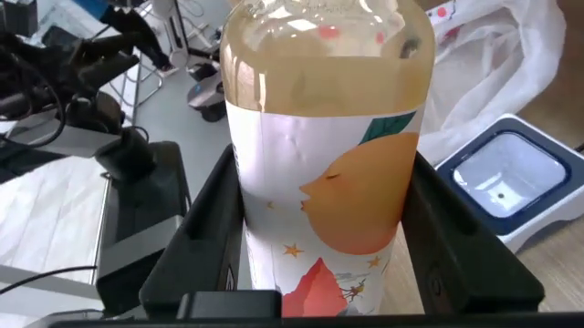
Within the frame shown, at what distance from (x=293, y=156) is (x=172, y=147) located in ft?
1.83

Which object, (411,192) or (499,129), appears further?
(499,129)

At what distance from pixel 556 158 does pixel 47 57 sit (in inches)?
22.51

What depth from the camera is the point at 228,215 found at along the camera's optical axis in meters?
0.09

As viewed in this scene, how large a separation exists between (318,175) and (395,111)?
0.03 meters

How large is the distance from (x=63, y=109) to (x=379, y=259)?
47.1 cm

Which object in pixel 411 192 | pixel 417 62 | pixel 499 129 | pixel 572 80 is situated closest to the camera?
pixel 417 62

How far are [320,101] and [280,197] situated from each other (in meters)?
0.03

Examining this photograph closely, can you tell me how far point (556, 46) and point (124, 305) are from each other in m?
0.64

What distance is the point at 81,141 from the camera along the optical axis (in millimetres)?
450

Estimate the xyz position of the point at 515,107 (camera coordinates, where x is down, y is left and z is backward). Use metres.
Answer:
(-0.058, -0.244, -0.320)

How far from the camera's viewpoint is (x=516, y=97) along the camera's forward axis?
32.6 cm

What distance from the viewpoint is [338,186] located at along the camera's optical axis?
3.16 inches

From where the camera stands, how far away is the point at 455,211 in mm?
83

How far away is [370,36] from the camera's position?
67 millimetres

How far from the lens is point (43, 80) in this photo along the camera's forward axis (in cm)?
37.9

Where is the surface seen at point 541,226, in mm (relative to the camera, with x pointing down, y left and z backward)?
(53, -204, -239)

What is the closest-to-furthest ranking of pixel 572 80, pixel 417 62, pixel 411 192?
pixel 417 62 < pixel 411 192 < pixel 572 80

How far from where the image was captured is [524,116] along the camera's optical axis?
1.148 feet

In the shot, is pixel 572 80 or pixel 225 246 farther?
pixel 572 80

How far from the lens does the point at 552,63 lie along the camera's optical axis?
1.049 ft

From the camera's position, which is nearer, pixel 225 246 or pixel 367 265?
pixel 225 246

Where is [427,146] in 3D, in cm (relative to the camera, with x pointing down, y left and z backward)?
(-1.9, -16.9, -36.8)
